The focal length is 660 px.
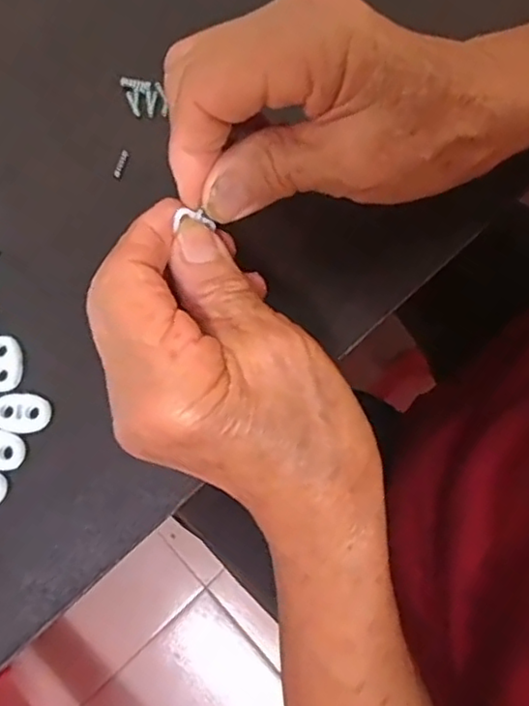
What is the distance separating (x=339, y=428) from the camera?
0.197 meters

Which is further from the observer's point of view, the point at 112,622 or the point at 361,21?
the point at 112,622

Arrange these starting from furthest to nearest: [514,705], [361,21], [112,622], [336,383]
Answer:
1. [112,622]
2. [514,705]
3. [336,383]
4. [361,21]

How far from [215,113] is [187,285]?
54 mm

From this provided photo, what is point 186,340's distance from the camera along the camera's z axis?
0.182 meters

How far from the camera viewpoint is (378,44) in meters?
0.179

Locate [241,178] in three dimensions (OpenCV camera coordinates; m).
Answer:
(-0.008, -0.058, 0.215)

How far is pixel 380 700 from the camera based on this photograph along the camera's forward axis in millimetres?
227

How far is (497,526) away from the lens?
1.066 ft

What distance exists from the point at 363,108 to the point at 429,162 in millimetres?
28

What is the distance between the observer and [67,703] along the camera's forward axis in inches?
37.66

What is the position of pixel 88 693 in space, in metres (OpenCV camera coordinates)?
(-0.257, 0.498, 0.976)

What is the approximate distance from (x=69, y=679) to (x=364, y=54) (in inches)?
39.73

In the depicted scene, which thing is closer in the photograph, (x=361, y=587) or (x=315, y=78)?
(x=315, y=78)

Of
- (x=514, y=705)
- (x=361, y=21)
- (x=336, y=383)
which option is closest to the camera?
(x=361, y=21)

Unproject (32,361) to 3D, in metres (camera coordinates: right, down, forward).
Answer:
(-0.096, 0.003, 0.272)

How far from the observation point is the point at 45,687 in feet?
3.127

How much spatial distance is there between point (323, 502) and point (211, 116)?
122mm

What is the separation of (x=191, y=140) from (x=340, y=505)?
0.123 meters

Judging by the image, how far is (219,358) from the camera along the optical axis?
18.6cm

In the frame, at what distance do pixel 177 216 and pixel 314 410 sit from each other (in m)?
0.080

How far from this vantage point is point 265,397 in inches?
7.32
